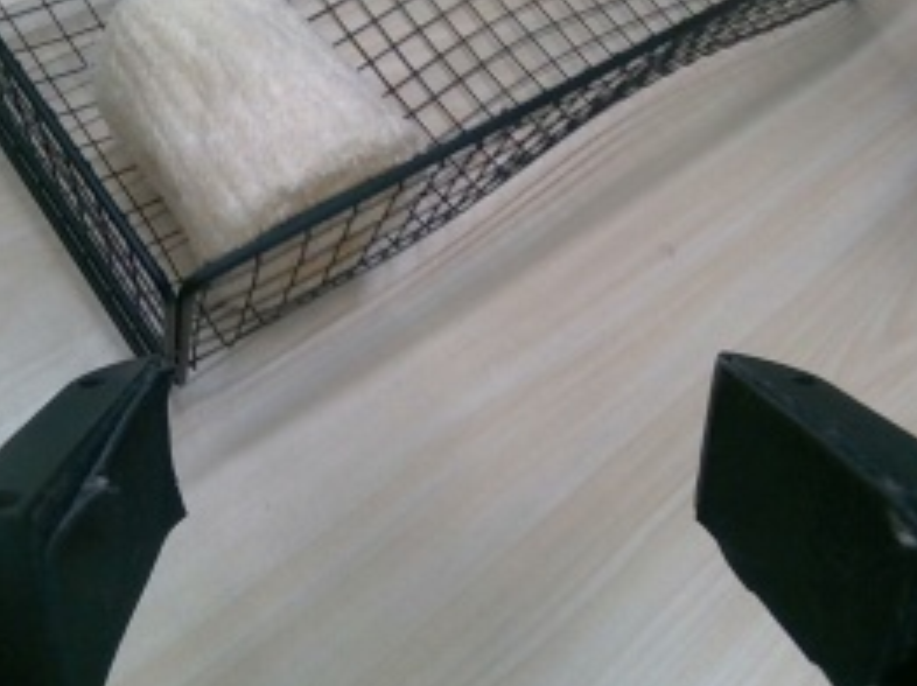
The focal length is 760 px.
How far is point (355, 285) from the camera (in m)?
0.243
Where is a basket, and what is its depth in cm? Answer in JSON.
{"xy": [509, 29], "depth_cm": 29.3}
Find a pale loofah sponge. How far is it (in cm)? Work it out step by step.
Pixel: (253, 124)
Edges: (137, 163), (319, 39)
Apparent span = sqrt((319 - 137)**2 + (163 - 39)**2) = 220 px
Actual span ~ 5.6 cm
Depth = focal length * actual span / apparent span = 760 * 5.6 / 220 = 19.3 cm
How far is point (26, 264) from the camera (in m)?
0.218
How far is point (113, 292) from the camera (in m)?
0.212
